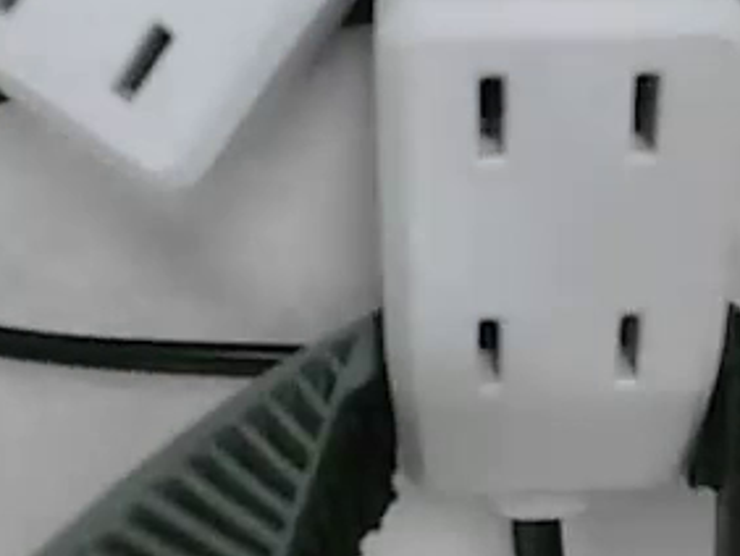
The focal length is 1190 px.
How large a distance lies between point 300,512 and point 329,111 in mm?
38

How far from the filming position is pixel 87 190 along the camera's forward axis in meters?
0.118

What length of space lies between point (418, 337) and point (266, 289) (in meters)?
0.021

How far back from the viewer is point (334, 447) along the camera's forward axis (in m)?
0.105

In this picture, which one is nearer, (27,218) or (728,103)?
(728,103)

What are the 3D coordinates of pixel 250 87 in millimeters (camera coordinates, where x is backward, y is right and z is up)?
(-103, -10, 16)

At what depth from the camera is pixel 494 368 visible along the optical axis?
11.0 centimetres

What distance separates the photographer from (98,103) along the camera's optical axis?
0.104 meters

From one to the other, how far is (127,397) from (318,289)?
2.3 cm

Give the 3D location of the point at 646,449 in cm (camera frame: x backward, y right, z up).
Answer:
(-11.1, 2.5, -1.6)

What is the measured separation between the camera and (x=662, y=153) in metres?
0.096

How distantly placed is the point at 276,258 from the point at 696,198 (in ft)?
0.140

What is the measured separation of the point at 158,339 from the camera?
4.91 inches

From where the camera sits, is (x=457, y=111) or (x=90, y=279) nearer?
(x=457, y=111)

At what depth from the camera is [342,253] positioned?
0.394ft

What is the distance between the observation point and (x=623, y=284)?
10.2 cm

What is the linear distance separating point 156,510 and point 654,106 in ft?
0.168

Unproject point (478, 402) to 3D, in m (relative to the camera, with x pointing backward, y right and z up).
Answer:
(-0.110, 0.010, -0.011)

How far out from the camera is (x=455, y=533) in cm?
13.3
